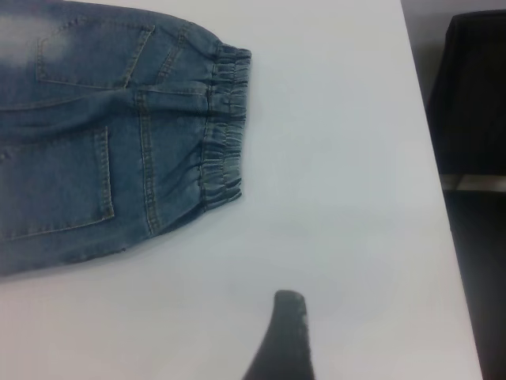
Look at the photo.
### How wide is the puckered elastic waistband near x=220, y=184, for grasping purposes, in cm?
4.0 cm

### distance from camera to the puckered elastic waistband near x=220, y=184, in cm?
48.8 cm

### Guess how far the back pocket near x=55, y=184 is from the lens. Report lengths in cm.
48.7 cm

